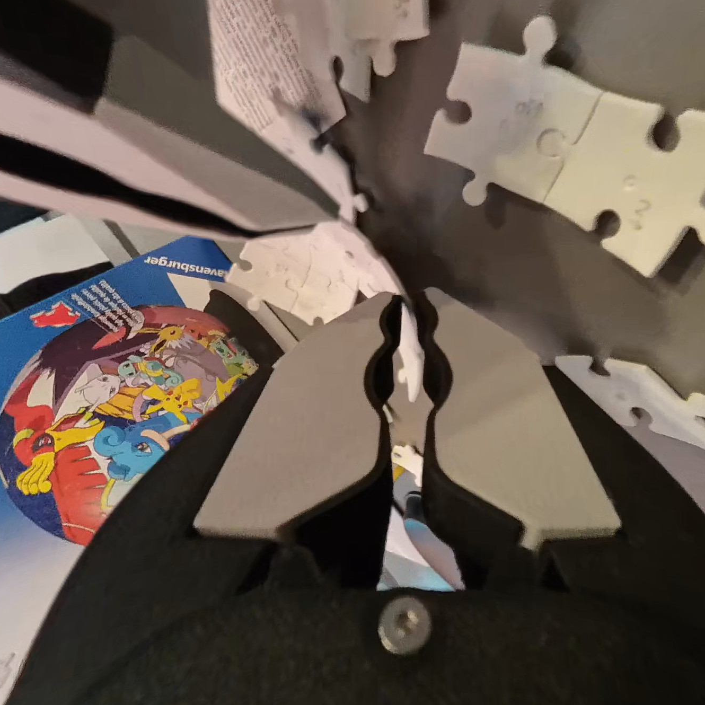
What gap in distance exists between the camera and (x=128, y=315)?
9.54 inches

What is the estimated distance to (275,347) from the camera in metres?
0.258

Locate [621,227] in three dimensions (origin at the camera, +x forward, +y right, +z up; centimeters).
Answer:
(7.7, 5.4, 2.5)

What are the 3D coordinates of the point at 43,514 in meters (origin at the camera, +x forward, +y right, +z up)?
(0.208, -0.129, -0.068)

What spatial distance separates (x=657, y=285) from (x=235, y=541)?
0.093m

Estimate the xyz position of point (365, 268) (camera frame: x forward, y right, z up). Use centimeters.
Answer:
(15.6, 0.6, 3.2)

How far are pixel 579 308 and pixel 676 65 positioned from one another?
54 mm

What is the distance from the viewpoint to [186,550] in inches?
2.59

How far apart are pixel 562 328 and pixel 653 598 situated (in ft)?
0.232

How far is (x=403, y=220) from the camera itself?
0.131 metres

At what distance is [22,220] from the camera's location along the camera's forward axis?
1.019 m

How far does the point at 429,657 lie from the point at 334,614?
0.46 inches

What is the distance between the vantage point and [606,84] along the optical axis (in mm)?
69

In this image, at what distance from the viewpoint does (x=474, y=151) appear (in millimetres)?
91

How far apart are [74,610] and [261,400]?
0.131 feet

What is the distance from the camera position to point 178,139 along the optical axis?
8.1 centimetres

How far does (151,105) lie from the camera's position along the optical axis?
2.99 inches
